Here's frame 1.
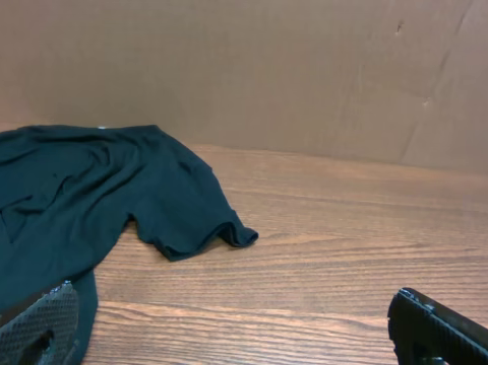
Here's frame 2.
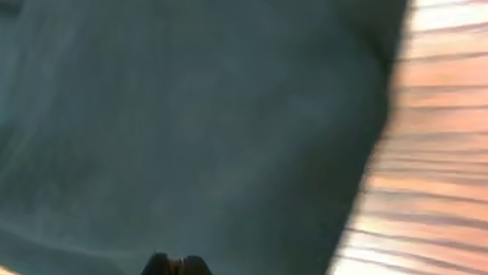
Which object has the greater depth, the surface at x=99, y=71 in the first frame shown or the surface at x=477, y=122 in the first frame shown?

Given the surface at x=99, y=71 in the first frame shown and the surface at x=477, y=122 in the first frame shown, the farther one from the lens is the surface at x=477, y=122 in the first frame shown.

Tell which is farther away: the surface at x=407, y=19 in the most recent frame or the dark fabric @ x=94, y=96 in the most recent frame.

Between the surface at x=407, y=19 in the most recent frame and the dark fabric @ x=94, y=96 in the most recent frame, the greater distance from the camera belongs to the dark fabric @ x=94, y=96 in the most recent frame.

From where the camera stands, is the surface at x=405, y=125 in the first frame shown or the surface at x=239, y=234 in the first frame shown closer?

Between the surface at x=405, y=125 in the first frame shown and the surface at x=239, y=234 in the first frame shown, the lens is nearest to the surface at x=239, y=234 in the first frame shown.

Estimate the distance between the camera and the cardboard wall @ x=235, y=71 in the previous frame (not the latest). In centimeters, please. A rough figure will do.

Judging by eye, the cardboard wall @ x=235, y=71 in the previous frame (not the latest) is 55 cm from the camera.

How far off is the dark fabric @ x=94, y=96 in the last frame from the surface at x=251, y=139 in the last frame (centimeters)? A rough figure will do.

The Euclidean distance from the surface at x=251, y=139 in the last frame to the dark fabric @ x=94, y=96 in the last frame measures 8 cm.

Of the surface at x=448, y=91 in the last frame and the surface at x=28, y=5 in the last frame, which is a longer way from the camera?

Between the surface at x=448, y=91 in the last frame and the surface at x=28, y=5 in the last frame, the greater distance from the camera belongs to the surface at x=28, y=5 in the last frame.

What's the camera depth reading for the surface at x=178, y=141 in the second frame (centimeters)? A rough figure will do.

The depth of the surface at x=178, y=141 in the second frame is 21 cm.

